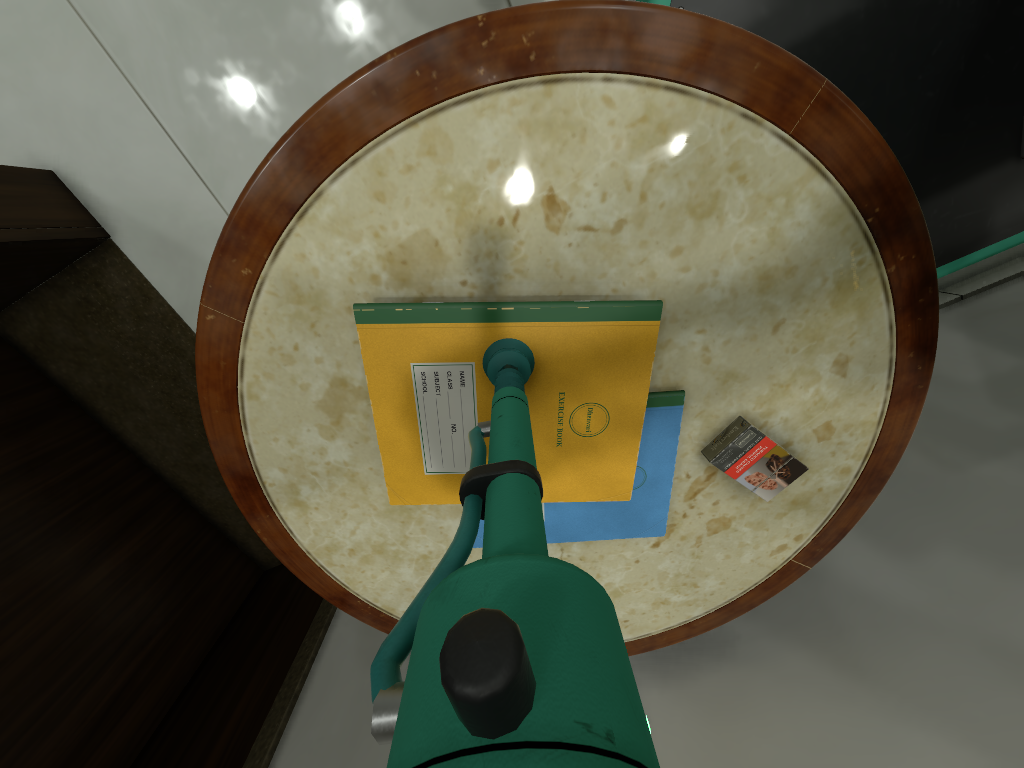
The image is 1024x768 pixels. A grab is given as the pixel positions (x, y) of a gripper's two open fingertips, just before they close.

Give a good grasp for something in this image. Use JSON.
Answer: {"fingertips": [[720, 481], [781, 429]]}

